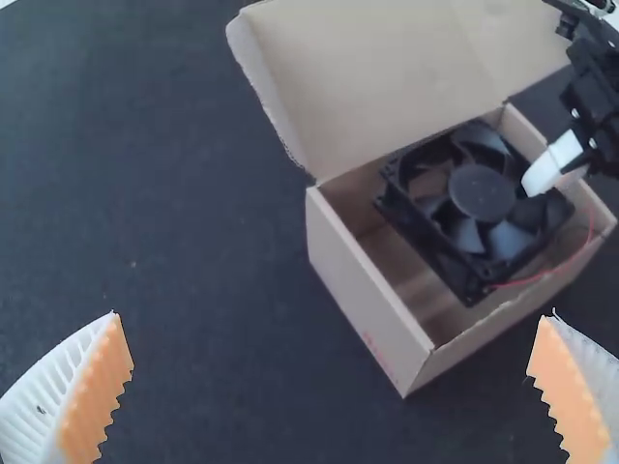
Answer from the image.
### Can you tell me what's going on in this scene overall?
An open cardboard box holding a black fan rests on a dark surface. A black device with a white tip reaches in from the right, close to the fan. Two white and orange gripper fingers frame the view at the bottom left and right.

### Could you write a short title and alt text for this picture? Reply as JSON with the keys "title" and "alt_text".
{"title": "Fan in a Cardboard Box", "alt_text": "A black fan with a red wire sits in an open cardboard box on a dark surface, with gripper fingers in the lower corners."}

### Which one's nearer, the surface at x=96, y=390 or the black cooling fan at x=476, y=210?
surface at x=96, y=390

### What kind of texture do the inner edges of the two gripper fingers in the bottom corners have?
They have a jagged, saw-toothed row of ridges.

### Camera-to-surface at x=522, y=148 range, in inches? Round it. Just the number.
15

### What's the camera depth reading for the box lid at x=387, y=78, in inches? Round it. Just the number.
13

